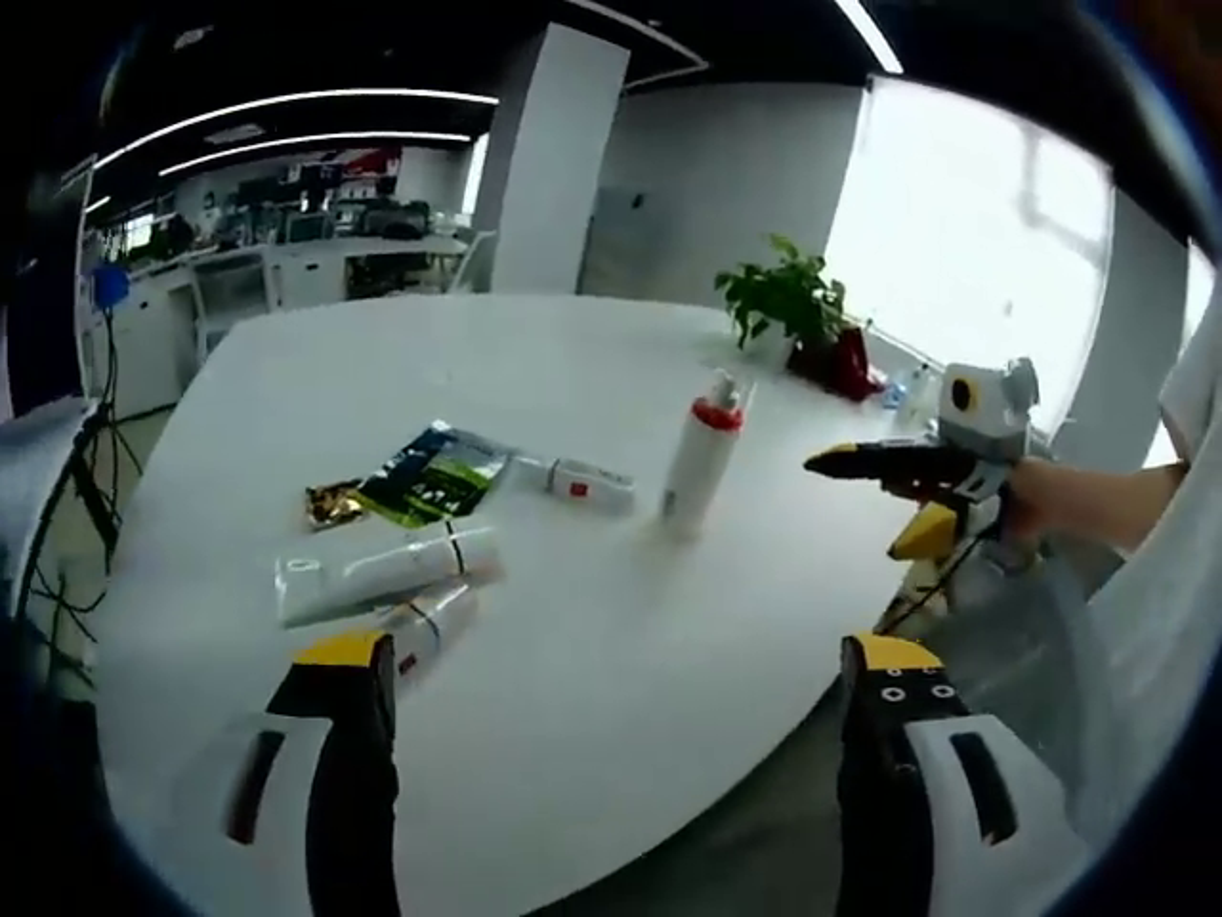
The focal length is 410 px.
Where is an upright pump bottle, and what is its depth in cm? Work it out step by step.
Position in the image: (701, 455)
Opposite edges: (679, 446), (728, 462)
Size in the image = √((728 - 679)² + (462 - 446)²) = 52 px
True size ≈ 4.5 cm
Depth = focal length × true size / size in the image = 410 × 4.5 / 52 = 35.5 cm
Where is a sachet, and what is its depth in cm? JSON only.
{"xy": [426, 472], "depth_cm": 37.4}
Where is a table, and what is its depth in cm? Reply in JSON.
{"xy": [632, 633], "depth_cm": 28.2}
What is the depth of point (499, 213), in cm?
235.4
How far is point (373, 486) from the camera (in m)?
0.341
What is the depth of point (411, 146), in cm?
407.7
